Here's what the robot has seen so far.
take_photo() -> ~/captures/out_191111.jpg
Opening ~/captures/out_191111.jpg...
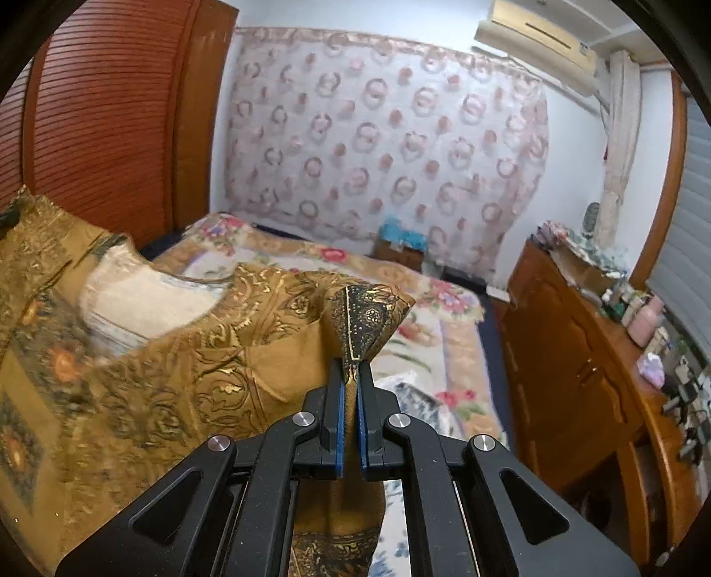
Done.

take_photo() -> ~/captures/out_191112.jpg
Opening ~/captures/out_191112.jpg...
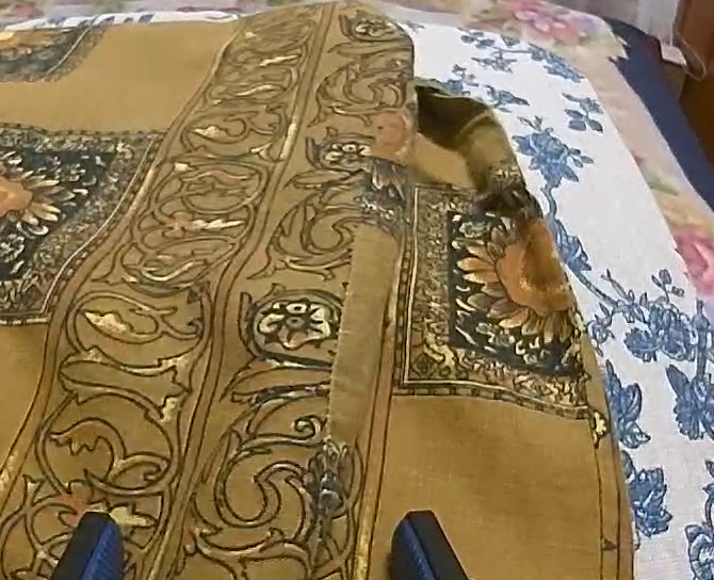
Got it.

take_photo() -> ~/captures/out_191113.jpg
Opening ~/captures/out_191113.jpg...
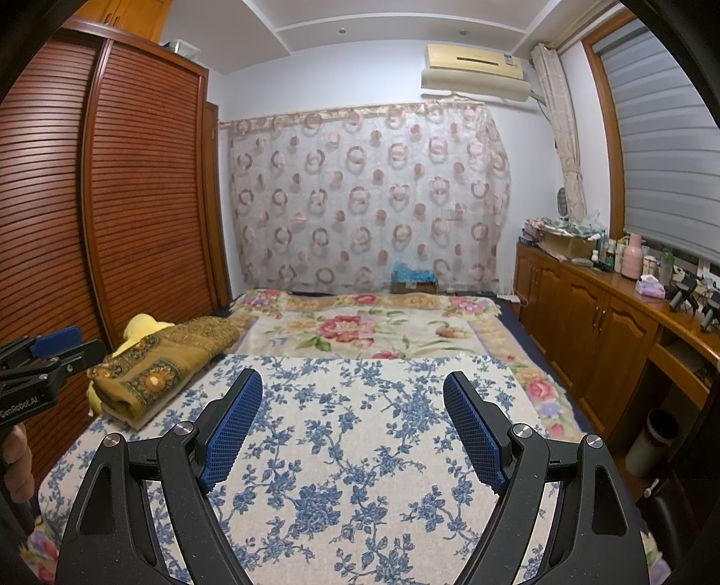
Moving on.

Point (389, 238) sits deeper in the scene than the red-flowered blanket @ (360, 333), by 0.93 m.
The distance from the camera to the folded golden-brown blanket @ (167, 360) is 0.38 m.
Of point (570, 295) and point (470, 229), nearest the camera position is point (570, 295).
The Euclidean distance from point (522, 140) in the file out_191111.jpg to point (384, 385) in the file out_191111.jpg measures 1.69 m.
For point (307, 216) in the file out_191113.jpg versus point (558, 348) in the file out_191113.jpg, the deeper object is point (307, 216) in the file out_191113.jpg.
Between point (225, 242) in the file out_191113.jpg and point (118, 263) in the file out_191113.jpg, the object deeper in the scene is point (225, 242) in the file out_191113.jpg.
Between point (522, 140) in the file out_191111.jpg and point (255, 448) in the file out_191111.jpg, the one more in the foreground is point (255, 448) in the file out_191111.jpg.
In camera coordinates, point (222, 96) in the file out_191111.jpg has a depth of 1.50 m.
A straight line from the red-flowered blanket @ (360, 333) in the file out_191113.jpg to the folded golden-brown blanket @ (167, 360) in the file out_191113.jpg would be 0.84 m long.
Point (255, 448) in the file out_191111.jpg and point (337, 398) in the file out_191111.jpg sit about 0.03 m from each other.
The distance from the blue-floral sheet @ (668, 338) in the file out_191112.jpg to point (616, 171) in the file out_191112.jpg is 0.09 m.
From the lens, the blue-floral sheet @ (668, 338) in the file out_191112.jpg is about 0.18 m away.
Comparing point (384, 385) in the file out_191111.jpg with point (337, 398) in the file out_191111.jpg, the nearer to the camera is point (337, 398) in the file out_191111.jpg.
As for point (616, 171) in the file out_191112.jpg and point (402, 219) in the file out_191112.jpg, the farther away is point (616, 171) in the file out_191112.jpg.
